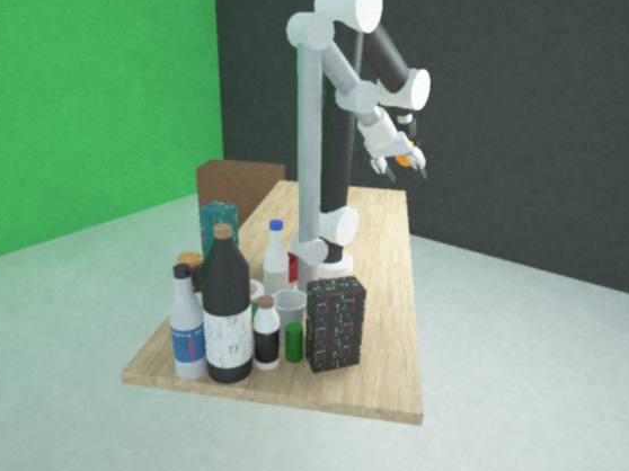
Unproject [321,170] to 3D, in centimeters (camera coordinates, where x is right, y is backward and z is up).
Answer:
(1.9, -115.4, 17.1)

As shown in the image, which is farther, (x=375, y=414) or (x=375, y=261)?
(x=375, y=261)

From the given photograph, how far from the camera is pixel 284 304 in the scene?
99.1 cm

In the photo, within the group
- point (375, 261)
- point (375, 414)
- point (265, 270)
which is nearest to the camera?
point (375, 414)

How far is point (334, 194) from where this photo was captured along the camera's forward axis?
1155 mm

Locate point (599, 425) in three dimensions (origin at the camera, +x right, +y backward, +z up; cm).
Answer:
(126.3, -189.6, -84.3)

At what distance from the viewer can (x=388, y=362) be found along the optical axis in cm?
91.4

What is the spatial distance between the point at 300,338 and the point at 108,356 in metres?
1.719

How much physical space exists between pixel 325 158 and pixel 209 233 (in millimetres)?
361

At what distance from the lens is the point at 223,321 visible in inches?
30.85

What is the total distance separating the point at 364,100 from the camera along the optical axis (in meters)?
0.914

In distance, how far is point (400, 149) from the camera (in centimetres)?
103.5

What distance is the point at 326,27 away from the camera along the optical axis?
2.728 ft

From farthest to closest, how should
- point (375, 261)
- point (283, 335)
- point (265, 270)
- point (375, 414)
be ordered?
point (375, 261), point (265, 270), point (283, 335), point (375, 414)

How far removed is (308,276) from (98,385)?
1.505 m

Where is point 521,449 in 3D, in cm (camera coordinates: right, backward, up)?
(85.4, -177.2, -88.3)

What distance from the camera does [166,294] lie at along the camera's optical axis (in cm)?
276.1

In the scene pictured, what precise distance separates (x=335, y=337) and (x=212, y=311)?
243 mm

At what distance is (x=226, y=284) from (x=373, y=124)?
1.608ft

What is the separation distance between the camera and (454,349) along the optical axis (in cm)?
234.8

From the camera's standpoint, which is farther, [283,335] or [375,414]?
[283,335]

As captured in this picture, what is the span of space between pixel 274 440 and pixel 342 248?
99.8cm
